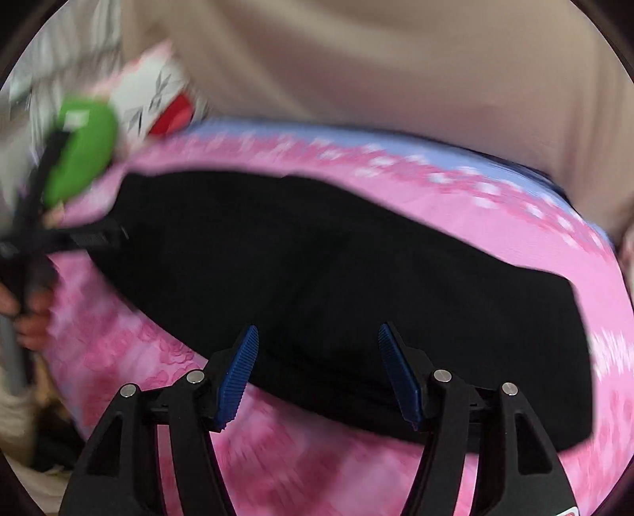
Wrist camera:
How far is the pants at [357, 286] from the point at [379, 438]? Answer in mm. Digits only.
119

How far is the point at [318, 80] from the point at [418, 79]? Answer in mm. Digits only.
200

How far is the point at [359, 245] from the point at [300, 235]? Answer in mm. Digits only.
59

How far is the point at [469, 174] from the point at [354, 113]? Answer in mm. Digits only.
262

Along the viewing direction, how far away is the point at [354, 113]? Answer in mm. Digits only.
441

